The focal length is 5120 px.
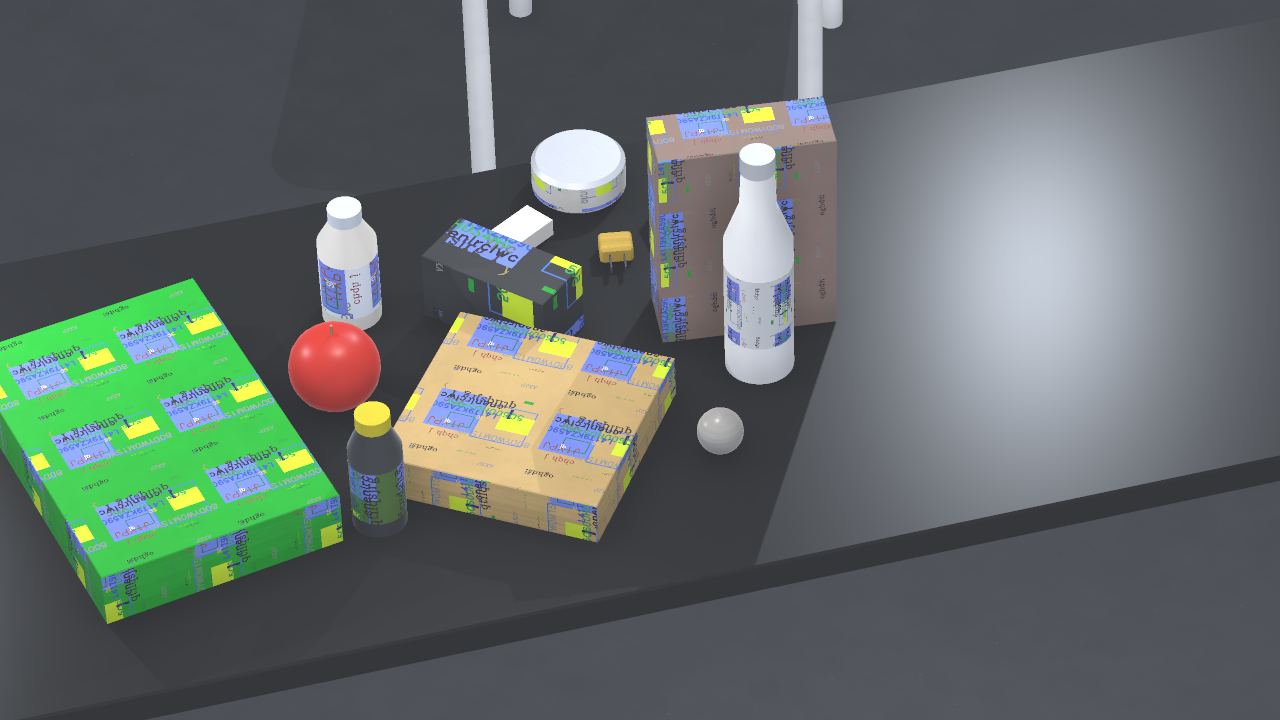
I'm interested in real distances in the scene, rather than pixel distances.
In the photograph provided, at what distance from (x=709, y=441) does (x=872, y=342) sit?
0.208 meters

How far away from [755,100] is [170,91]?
2.312 ft

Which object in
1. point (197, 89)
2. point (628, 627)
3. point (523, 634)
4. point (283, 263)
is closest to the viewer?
point (523, 634)

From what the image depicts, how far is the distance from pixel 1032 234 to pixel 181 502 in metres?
0.826

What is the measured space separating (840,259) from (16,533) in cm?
77.7

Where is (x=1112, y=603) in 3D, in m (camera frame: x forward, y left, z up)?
(5.464, -0.505, -0.260)

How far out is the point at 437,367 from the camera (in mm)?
4372

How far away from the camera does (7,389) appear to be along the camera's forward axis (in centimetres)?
434.7

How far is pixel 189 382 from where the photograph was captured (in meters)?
4.348

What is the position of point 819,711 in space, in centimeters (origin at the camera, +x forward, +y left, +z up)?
(535.4, -18.8, -36.8)

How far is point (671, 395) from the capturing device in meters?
4.389

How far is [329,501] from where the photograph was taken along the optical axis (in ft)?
13.904

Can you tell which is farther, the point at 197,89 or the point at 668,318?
the point at 197,89

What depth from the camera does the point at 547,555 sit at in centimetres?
425.5

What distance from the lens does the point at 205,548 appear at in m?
4.205

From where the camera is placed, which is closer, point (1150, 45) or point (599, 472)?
point (599, 472)

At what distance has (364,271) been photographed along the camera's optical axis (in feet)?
14.545
